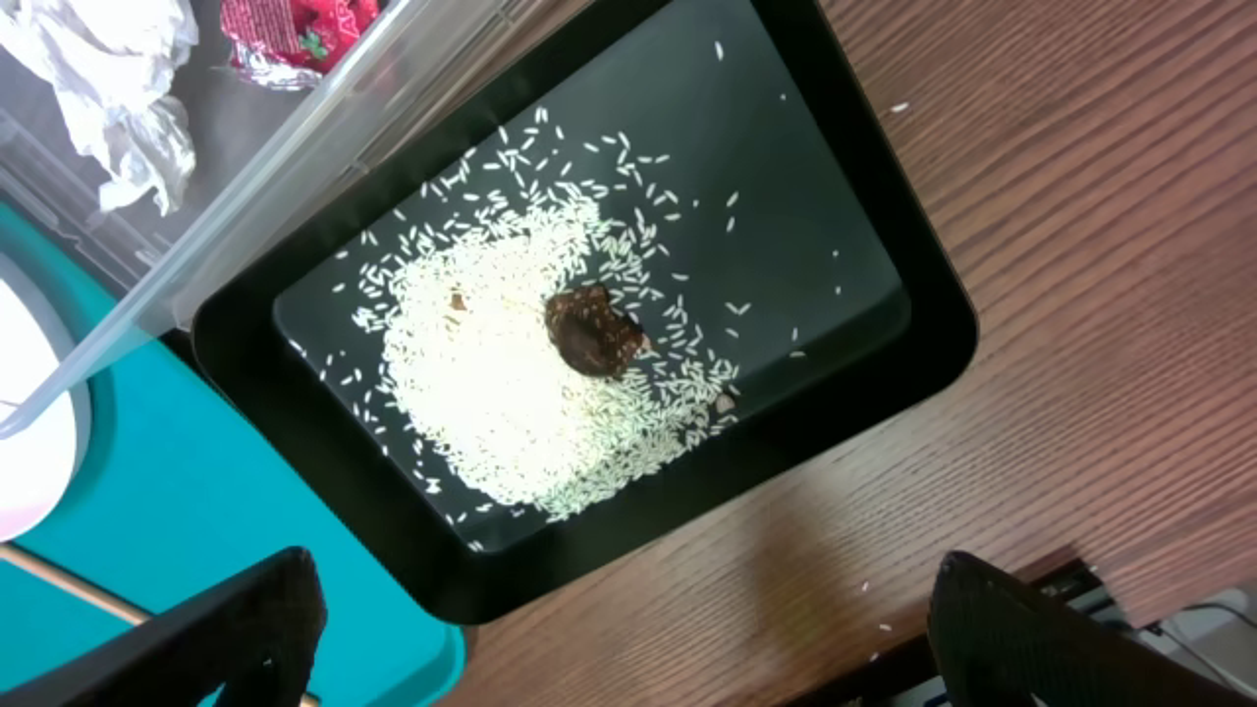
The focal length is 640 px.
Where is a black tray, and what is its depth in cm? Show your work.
Position in the image: (888, 334)
Opposite edges: (468, 105), (685, 521)
Span in pixels = √((685 - 468)² + (521 - 105)²) = 469 px
Actual span ≈ 19.7 cm
Distance from the camera = focal length · actual span / span in pixels = 640 · 19.7 / 469 = 26.9 cm
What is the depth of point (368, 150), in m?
0.260
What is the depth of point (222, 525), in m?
0.336
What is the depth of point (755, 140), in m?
0.253
